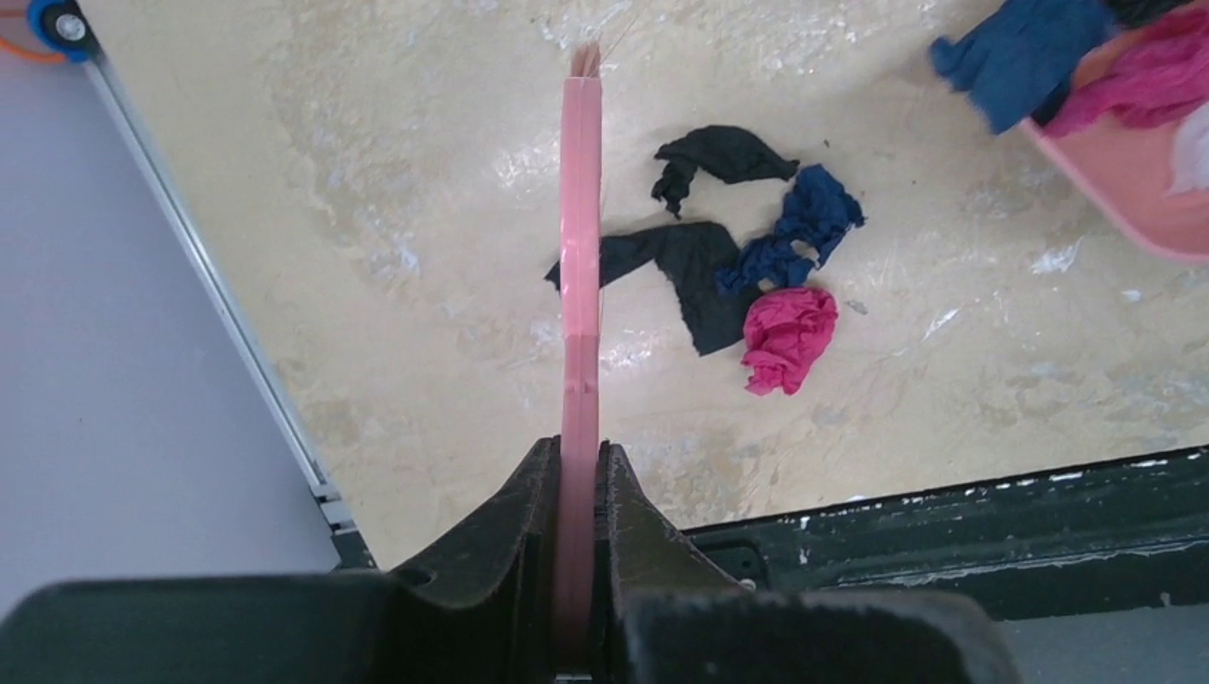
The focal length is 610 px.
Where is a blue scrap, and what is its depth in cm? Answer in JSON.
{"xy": [820, 213], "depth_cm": 34.8}
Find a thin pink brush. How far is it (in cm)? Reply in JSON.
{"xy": [572, 235], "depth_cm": 15.0}
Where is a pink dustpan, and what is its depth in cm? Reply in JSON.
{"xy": [1114, 157], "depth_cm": 26.1}
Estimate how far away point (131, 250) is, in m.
0.46
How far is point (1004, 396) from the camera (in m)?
0.38
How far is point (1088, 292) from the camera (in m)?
0.35
